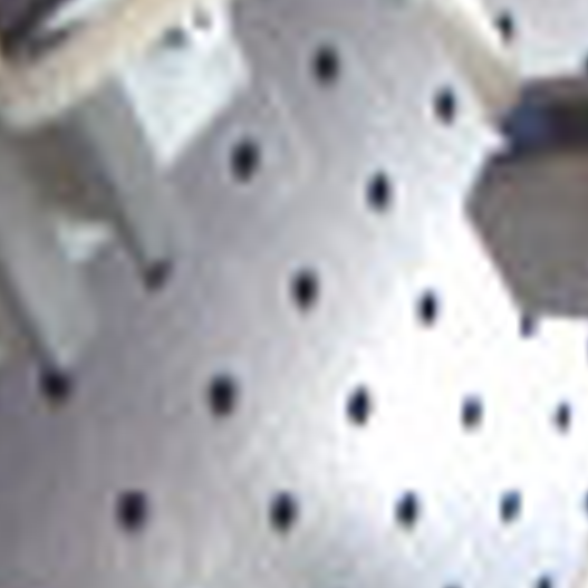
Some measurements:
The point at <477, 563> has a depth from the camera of 23.2 centimeters.
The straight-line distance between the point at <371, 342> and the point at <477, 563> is 5.4 centimeters.
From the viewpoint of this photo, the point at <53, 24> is 16.0 centimeters away.
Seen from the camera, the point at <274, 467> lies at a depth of 19.6 centimeters.
